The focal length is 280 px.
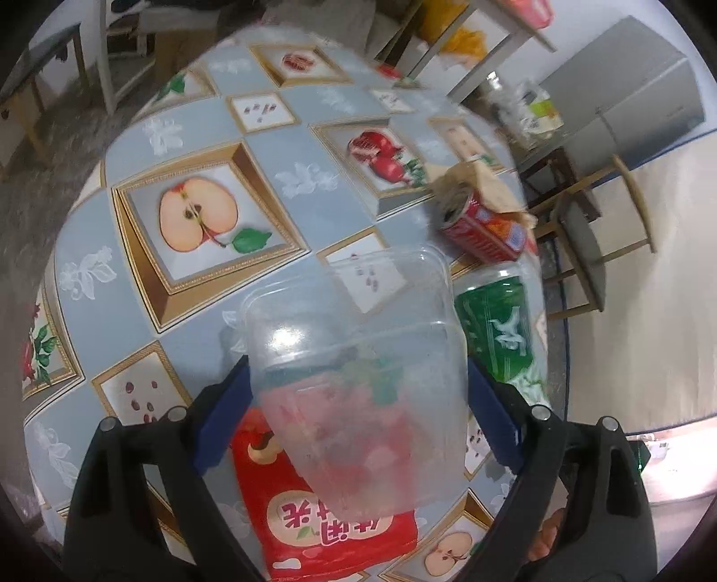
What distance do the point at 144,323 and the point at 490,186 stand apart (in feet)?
1.043

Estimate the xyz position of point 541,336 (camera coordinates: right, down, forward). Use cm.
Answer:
(26.1, 7.5, 33.0)

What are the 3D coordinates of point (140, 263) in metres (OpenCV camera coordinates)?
(-0.165, -0.016, 0.158)

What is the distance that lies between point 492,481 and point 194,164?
0.454 metres

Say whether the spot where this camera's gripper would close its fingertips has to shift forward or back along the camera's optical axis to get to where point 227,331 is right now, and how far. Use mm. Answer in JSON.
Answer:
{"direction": "forward", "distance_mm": 47}

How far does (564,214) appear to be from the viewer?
711 millimetres

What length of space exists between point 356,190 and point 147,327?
0.738 feet

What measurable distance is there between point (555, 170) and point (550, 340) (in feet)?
2.861

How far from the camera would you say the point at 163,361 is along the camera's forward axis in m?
0.150

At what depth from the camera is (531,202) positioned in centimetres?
144.7

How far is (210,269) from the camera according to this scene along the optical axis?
0.602 ft

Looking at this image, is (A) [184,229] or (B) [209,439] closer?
(B) [209,439]

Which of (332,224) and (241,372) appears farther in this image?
(332,224)

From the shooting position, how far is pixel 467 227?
25.5 cm

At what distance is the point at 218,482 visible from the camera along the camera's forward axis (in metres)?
0.138

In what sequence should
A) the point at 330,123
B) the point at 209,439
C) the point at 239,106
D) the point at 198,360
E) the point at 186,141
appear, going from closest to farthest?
the point at 209,439, the point at 198,360, the point at 186,141, the point at 239,106, the point at 330,123

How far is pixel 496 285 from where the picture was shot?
0.728 feet

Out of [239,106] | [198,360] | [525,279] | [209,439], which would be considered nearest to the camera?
[209,439]

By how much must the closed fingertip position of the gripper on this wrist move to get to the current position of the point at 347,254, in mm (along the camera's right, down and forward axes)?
(-11, -61, 108)

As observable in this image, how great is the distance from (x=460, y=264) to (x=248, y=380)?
26.2cm

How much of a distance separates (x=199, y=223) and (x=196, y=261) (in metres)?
0.033

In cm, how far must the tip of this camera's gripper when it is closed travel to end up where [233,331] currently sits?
10.2

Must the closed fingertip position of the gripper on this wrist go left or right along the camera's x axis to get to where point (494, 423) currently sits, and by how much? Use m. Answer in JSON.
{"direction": "right", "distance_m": 0.047}

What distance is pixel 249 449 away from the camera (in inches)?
6.18

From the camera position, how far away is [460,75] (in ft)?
3.517

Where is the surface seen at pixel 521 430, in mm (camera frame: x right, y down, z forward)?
(48, 44, 64)

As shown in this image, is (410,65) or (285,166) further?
(410,65)
